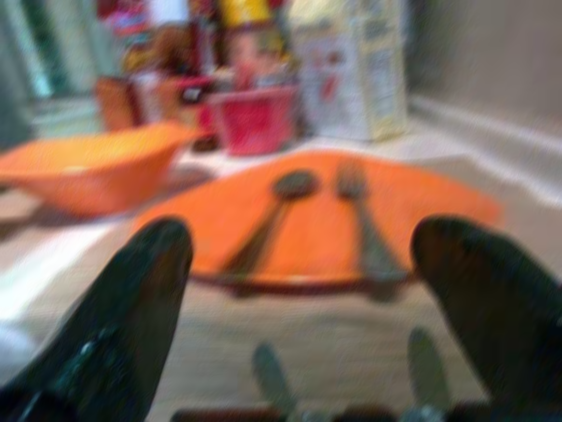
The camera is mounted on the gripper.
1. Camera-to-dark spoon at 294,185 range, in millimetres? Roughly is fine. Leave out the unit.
301
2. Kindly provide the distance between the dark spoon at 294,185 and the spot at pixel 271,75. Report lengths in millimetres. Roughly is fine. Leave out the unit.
201
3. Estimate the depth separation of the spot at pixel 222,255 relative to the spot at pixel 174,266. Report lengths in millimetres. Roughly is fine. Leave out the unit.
112
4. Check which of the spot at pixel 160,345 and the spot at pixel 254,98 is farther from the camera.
spot at pixel 254,98
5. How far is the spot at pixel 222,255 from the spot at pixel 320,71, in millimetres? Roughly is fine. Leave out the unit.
360
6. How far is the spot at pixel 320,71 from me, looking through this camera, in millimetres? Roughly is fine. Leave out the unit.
479
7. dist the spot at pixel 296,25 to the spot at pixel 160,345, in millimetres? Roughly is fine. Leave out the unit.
497
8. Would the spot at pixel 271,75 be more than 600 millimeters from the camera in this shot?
no
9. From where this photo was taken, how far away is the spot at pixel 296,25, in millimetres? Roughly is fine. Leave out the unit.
486
